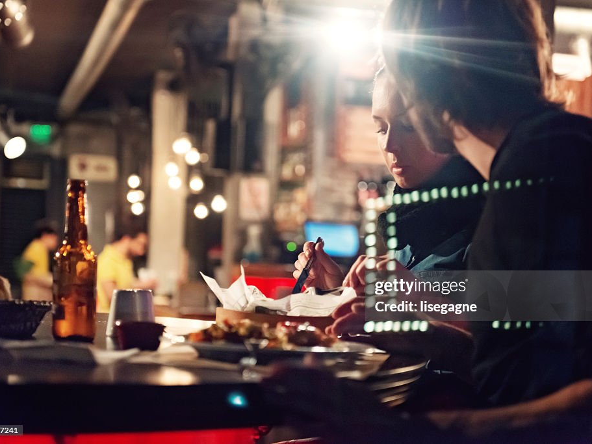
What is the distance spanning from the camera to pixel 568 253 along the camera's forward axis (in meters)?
1.10

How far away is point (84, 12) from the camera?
17.2ft

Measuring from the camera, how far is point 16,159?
9.85 metres

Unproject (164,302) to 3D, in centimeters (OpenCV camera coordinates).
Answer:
(-78, 48, 391)

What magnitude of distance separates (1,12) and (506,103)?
2.05 meters

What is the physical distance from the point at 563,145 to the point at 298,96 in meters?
5.15

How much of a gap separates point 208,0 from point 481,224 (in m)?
4.22

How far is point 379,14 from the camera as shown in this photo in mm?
1627

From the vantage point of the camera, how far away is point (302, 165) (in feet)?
20.5

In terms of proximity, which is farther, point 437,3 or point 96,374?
point 437,3

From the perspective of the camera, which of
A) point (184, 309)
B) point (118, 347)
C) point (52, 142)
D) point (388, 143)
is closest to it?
point (118, 347)

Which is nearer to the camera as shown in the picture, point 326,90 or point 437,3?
point 437,3

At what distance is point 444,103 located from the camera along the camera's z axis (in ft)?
4.23

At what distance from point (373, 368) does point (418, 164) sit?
0.61m

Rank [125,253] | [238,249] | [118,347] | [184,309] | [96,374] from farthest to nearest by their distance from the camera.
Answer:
1. [238,249]
2. [125,253]
3. [184,309]
4. [118,347]
5. [96,374]

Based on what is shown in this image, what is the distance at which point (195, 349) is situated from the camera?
102 cm

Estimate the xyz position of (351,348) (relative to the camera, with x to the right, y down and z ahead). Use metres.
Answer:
(0.09, 0.20, 1.06)

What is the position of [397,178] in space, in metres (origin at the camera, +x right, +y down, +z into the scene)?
(0.24, -0.10, 1.58)

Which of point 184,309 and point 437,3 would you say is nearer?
point 437,3

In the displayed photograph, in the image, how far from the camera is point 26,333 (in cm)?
114

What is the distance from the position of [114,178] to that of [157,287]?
2542mm

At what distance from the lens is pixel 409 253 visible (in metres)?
1.45

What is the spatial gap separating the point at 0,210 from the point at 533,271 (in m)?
10.0
